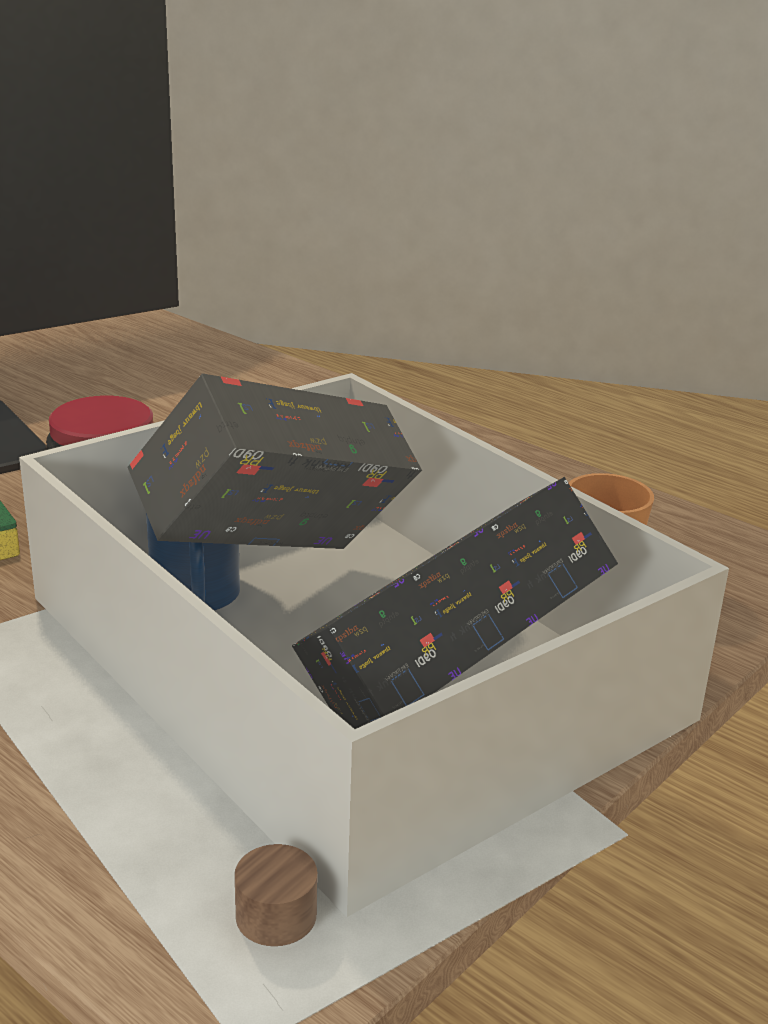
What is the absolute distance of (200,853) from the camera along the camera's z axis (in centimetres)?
71.4

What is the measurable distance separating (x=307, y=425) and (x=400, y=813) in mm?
289

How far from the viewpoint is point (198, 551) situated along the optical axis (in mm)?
874

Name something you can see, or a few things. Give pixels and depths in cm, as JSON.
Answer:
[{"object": "cylinder", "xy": [275, 894], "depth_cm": 64.7}]

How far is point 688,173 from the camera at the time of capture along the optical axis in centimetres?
308.2

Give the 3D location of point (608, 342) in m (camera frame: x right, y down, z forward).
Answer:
(0.603, -0.455, 3.323)

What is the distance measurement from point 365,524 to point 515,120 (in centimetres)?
242.1

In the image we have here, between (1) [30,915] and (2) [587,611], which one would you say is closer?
(1) [30,915]

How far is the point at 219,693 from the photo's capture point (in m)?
0.729

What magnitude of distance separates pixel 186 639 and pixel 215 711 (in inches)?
1.83

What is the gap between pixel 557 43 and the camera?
3012 millimetres

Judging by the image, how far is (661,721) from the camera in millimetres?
810

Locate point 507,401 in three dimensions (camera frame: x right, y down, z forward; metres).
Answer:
(0.323, -0.289, 3.234)

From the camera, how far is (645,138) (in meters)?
3.067

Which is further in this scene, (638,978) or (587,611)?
(638,978)

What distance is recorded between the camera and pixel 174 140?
3.330 meters

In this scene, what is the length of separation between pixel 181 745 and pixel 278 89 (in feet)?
8.921

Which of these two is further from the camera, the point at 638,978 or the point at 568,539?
the point at 638,978
